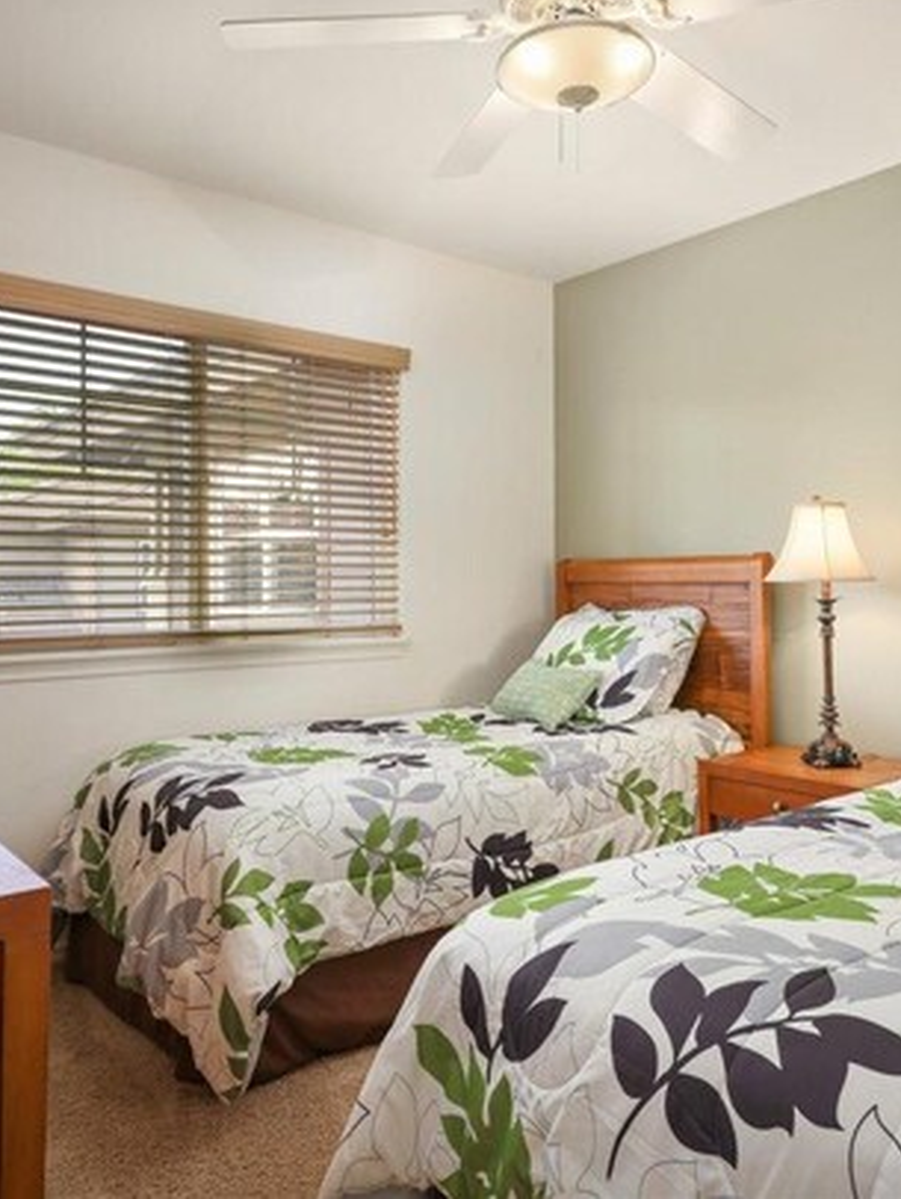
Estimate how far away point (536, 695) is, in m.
3.330
